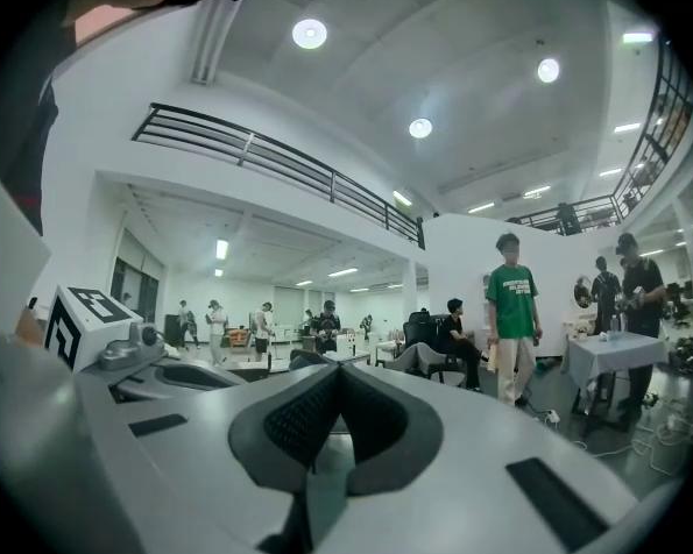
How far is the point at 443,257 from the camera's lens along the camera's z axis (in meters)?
4.535

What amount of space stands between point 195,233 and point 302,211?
256.9 cm

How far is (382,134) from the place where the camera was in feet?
14.188

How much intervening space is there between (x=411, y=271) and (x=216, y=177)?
427.1 cm

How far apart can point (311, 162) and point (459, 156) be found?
550.2 centimetres

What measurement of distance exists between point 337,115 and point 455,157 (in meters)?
4.319

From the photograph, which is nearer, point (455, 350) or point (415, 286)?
point (455, 350)

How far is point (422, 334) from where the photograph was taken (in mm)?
2622

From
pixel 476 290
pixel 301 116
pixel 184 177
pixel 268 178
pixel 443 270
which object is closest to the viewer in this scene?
pixel 184 177

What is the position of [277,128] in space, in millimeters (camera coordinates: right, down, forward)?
(-1284, -2845, 2630)

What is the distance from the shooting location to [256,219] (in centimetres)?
272.7

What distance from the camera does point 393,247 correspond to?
12.482ft

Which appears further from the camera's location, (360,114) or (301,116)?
(360,114)

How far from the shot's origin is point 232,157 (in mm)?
2020

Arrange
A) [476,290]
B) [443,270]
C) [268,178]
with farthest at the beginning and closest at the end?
[443,270] → [476,290] → [268,178]

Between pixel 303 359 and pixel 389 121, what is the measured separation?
228.70 inches

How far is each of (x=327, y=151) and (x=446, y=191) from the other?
19.321 ft

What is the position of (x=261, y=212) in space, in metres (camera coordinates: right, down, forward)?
(-1.167, -0.894, 2.196)

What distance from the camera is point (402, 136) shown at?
4.388 meters

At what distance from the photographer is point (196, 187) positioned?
59.46 inches

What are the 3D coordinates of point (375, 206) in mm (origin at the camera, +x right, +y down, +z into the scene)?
(709, -1693, 4055)

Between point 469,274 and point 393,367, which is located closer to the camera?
point 393,367

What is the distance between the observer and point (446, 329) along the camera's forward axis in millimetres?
2540
